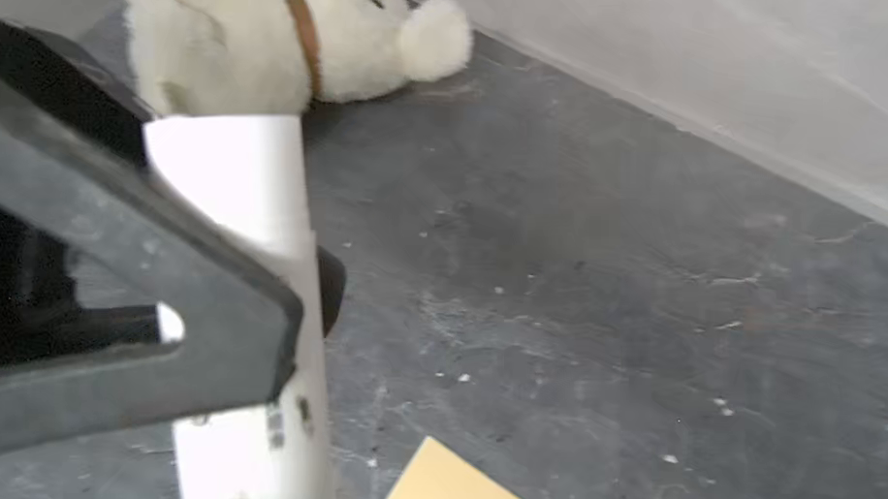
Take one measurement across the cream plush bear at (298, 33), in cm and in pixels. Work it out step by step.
True span ≈ 26.0 cm
Opposite edges: (128, 31), (471, 37)
Span in pixels = √((471 - 128)² + (37 - 31)²) = 343 px
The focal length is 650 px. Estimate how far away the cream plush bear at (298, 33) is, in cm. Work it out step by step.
Distance from the camera = focal length · true span / span in pixels = 650 · 26.0 / 343 = 49.3 cm
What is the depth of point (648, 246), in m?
0.50
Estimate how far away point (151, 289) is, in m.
0.09
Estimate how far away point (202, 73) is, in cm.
45.0
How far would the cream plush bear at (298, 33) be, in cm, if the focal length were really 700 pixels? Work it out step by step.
Distance from the camera = focal length · true span / span in pixels = 700 · 26.0 / 343 = 53.1 cm
